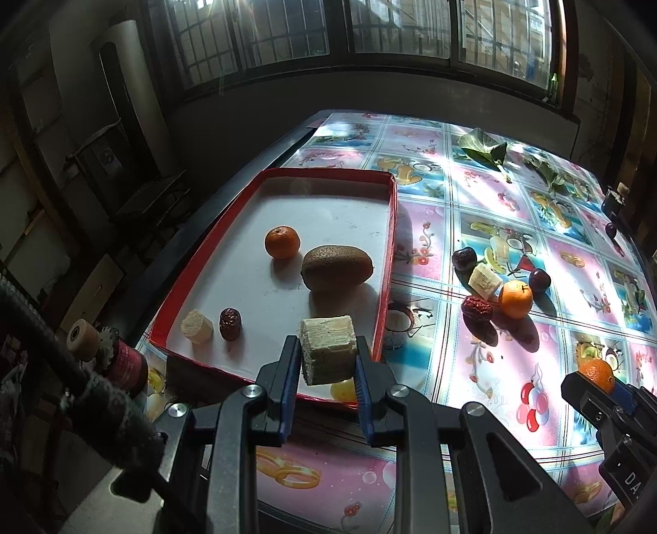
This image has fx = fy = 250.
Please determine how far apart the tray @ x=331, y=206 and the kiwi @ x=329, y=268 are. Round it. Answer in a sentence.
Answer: As the crow flies, the tray @ x=331, y=206 to the kiwi @ x=329, y=268 is 14 cm.
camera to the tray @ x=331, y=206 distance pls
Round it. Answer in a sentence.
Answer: The distance from the camera to the tray @ x=331, y=206 is 32 cm.
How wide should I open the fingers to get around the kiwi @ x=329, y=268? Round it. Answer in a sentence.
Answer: The span of the kiwi @ x=329, y=268 from edge to edge is 4 cm.
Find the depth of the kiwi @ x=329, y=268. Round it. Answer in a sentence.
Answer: The kiwi @ x=329, y=268 appears at a camera distance of 20 cm.
